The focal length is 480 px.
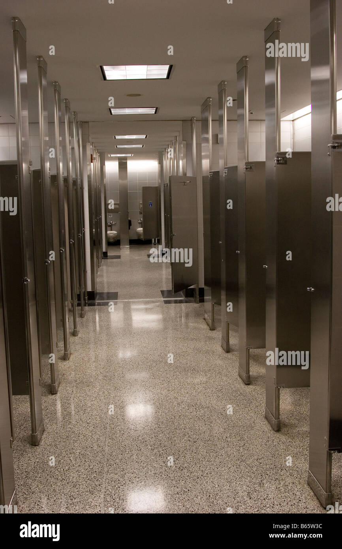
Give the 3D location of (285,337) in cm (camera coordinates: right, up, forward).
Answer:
(85, -47, 357)

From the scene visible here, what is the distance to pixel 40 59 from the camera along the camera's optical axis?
13.6ft

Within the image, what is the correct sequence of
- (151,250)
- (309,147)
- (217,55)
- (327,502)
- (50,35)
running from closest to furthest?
(327,502), (50,35), (217,55), (309,147), (151,250)

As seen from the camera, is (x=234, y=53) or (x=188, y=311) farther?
(x=188, y=311)

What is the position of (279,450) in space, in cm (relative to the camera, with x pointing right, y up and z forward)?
(73, -118, 325)

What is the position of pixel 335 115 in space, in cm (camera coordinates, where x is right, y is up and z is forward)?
(84, 81, 244)

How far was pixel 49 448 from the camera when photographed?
335cm

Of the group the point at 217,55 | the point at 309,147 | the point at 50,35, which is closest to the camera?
the point at 50,35

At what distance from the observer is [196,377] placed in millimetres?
4668

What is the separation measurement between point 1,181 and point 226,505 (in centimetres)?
247

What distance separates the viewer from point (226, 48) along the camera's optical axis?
417 centimetres

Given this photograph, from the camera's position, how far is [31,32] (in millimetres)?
3619

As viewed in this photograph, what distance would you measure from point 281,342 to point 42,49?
120 inches

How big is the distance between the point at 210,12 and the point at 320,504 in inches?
127

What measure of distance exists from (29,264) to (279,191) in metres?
1.83

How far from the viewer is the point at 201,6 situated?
329 centimetres

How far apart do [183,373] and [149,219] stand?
1139 centimetres

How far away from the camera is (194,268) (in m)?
7.63

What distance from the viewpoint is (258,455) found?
3184 mm

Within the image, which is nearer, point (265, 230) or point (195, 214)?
point (265, 230)

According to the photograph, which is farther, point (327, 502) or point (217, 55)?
point (217, 55)

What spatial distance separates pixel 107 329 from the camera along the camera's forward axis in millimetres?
6434

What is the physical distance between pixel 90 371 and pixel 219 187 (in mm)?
2799
